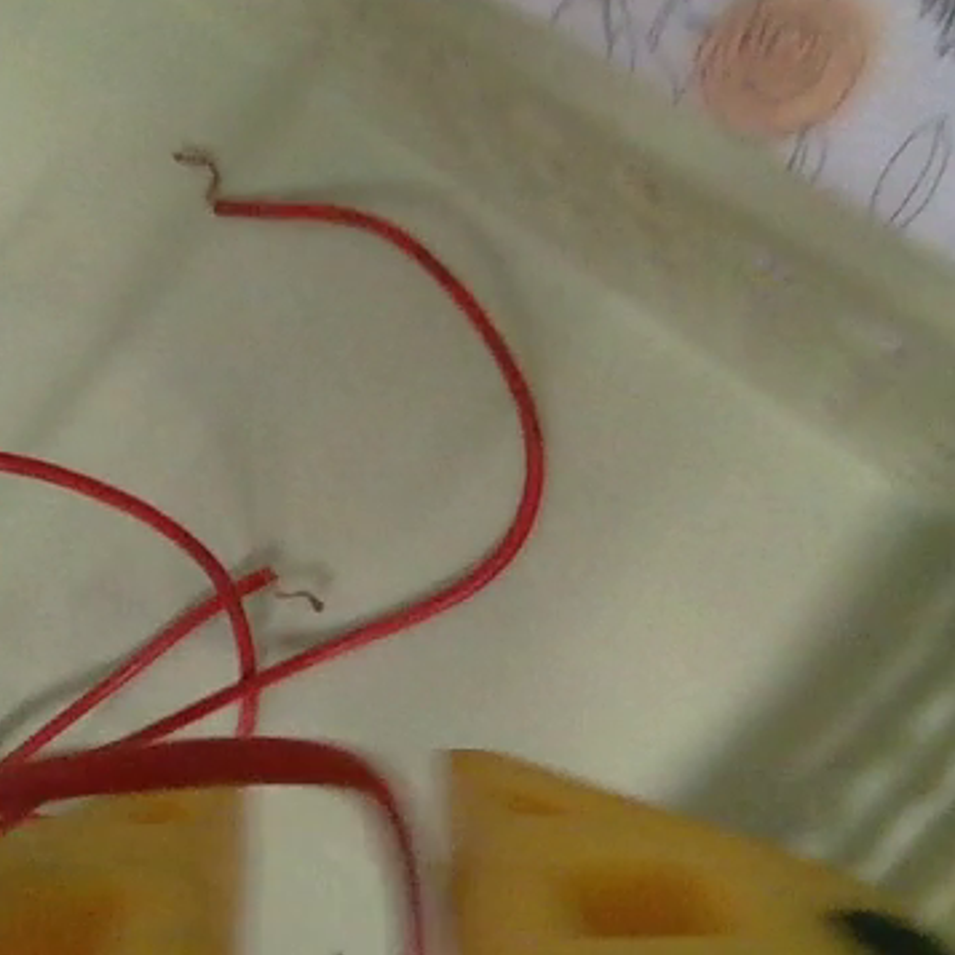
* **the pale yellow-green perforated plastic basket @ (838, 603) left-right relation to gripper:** right
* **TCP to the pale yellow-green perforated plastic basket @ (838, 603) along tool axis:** 6.6 centimeters
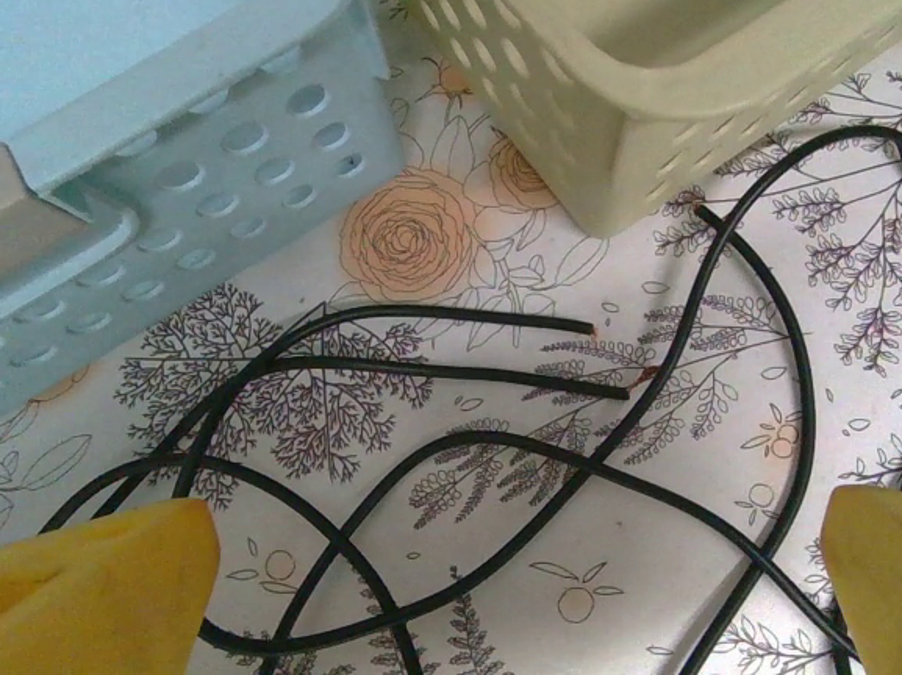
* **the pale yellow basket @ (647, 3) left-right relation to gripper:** right
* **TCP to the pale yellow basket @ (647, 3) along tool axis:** 13.3 centimeters
